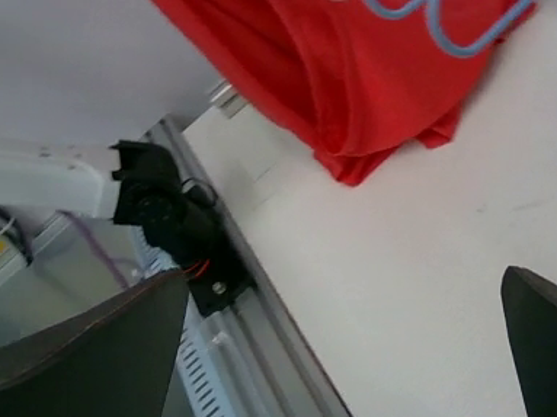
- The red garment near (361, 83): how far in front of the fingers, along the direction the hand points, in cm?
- 36.1 centimetres
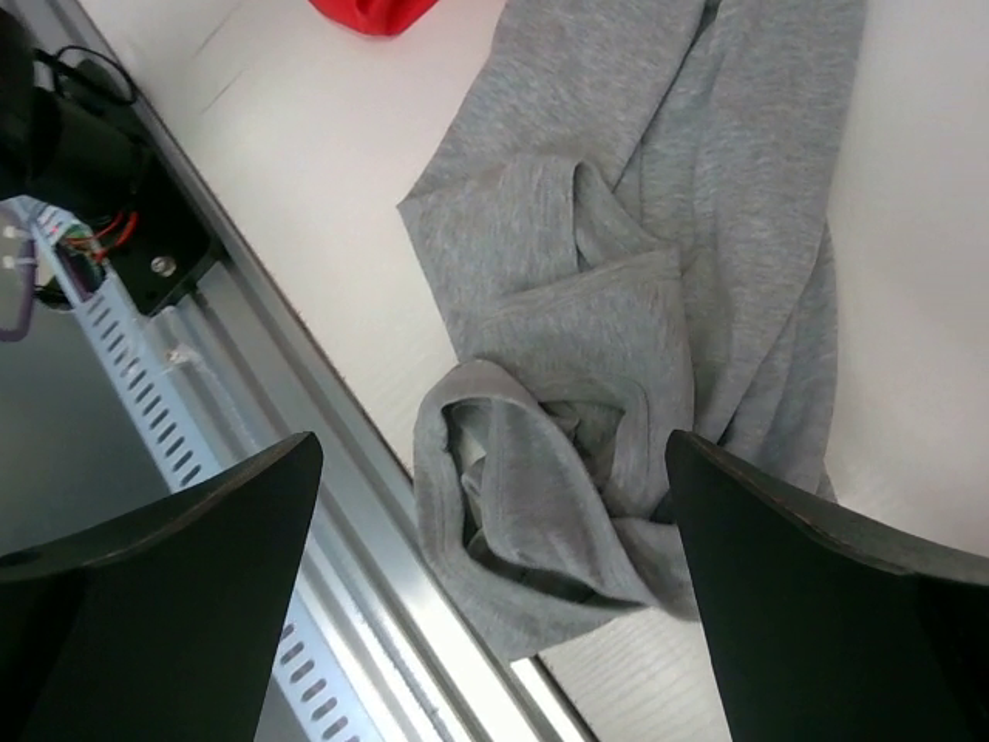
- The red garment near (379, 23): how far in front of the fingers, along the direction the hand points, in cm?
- 29.3 centimetres
